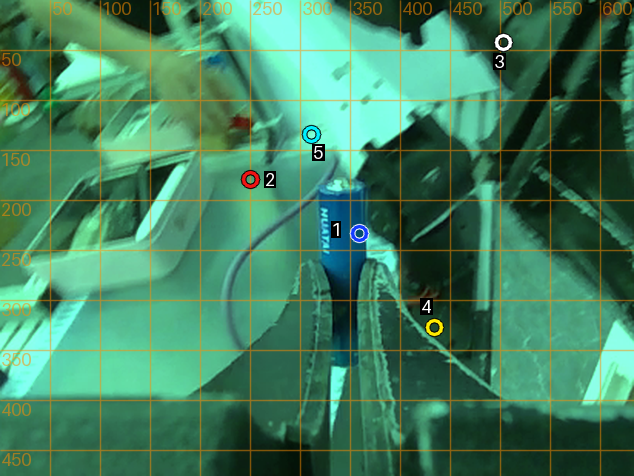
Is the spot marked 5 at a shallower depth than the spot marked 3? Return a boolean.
False
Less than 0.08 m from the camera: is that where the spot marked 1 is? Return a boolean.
False
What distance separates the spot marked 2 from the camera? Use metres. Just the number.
0.864
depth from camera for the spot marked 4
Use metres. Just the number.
0.546
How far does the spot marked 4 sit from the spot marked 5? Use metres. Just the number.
0.407
